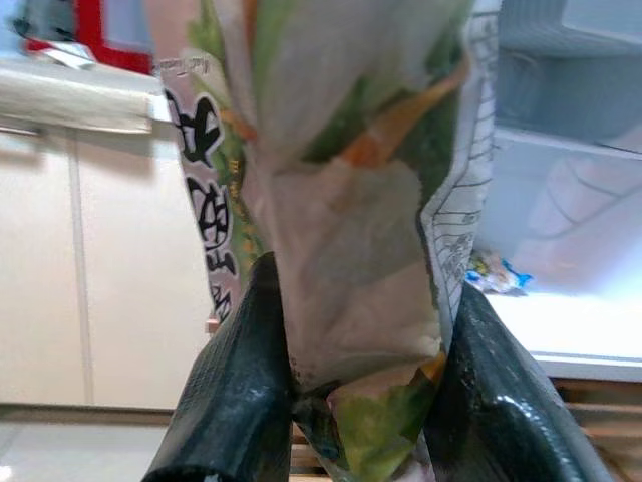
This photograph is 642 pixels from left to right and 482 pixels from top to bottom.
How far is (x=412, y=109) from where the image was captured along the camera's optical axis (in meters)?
0.060

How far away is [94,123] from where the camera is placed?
0.647 metres

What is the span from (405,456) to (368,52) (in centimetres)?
6.6

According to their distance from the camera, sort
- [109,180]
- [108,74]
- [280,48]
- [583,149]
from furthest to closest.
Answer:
[108,74] > [109,180] > [583,149] > [280,48]

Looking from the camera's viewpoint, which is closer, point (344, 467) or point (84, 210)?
point (344, 467)

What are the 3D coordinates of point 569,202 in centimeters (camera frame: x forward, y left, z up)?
(53.1, -33.0, 4.4)

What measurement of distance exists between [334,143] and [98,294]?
869 mm

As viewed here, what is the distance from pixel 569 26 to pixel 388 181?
45.2 centimetres

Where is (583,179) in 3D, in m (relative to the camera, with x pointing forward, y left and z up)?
(0.510, -0.336, 0.072)

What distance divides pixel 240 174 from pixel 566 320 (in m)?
0.476

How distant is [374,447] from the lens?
6.5cm

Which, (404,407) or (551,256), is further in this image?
(551,256)

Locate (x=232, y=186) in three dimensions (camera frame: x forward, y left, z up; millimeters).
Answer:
(117, 25, 14)

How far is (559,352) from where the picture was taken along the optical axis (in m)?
0.403

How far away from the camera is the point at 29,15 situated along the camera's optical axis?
948 millimetres

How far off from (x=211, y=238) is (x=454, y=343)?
94mm

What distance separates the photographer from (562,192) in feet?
1.711

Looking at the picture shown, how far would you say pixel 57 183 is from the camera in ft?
2.314

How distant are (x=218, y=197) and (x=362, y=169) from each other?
71mm

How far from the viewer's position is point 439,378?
0.207 feet

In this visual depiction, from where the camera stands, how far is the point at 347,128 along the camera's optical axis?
0.061 meters

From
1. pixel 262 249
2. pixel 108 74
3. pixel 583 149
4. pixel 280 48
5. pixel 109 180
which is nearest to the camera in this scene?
pixel 280 48

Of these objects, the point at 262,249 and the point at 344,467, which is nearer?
the point at 344,467
